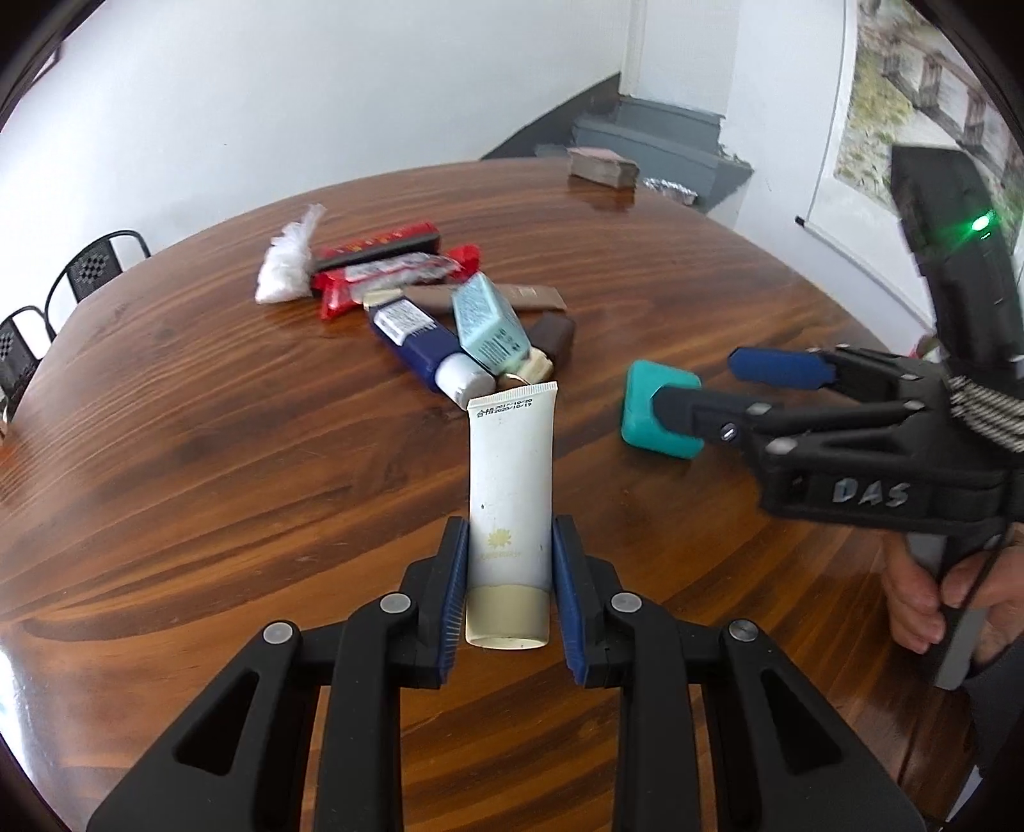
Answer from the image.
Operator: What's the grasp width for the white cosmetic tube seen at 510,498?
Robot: 2.4 centimeters
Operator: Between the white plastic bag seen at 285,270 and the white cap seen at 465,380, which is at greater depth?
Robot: The white plastic bag
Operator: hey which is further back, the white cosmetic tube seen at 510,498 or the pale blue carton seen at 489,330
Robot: The pale blue carton
